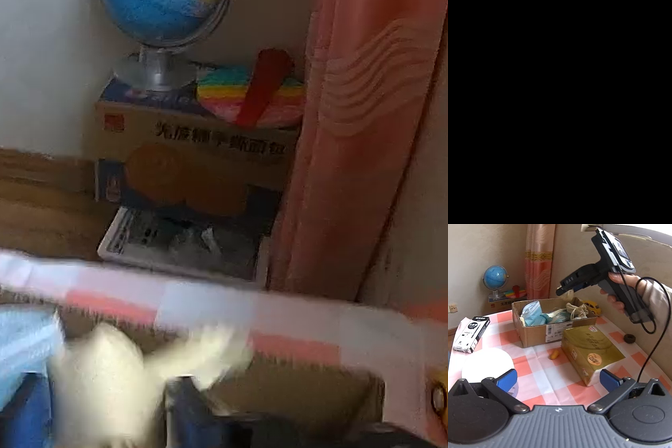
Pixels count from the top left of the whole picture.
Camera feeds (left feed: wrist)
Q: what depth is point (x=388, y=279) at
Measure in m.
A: 0.762 m.
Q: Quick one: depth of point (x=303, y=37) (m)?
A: 1.072 m.
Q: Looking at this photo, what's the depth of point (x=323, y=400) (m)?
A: 0.252 m.
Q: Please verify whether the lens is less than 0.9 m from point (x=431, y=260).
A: Yes.
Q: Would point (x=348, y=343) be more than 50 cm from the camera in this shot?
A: No.
